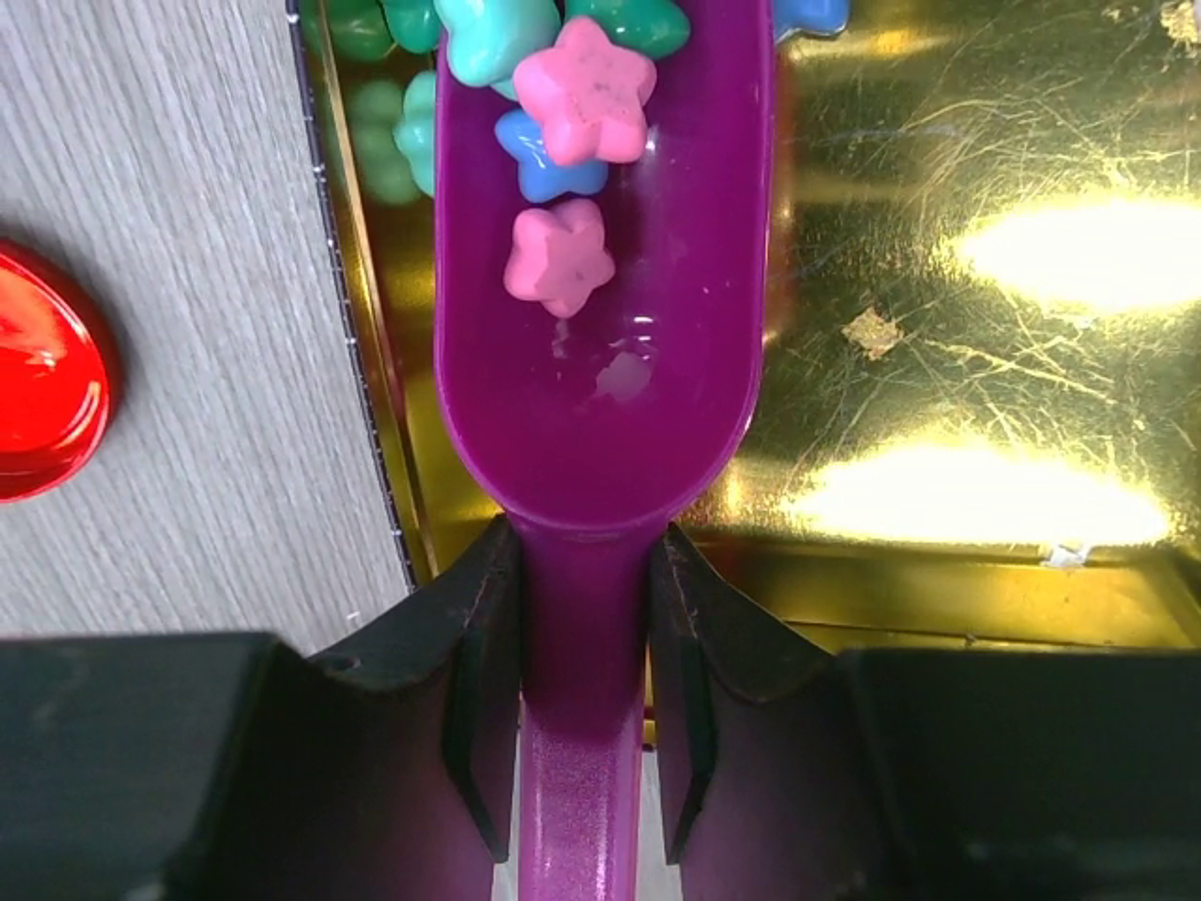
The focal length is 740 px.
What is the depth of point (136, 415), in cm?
18.5
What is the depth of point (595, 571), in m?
0.122
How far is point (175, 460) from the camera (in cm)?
19.1
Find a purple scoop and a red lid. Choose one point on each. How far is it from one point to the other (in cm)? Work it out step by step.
Purple scoop: at (593, 421), depth ≈ 12.6 cm
Red lid: at (60, 370), depth ≈ 17.3 cm
Gap in the image plane ≈ 12.8 cm
Depth gap = 17.3 − 12.6 = 4.7 cm
Distance = √(gap in the image plane² + depth gap²) = √(12.8² + 4.7²) = 13.6 cm
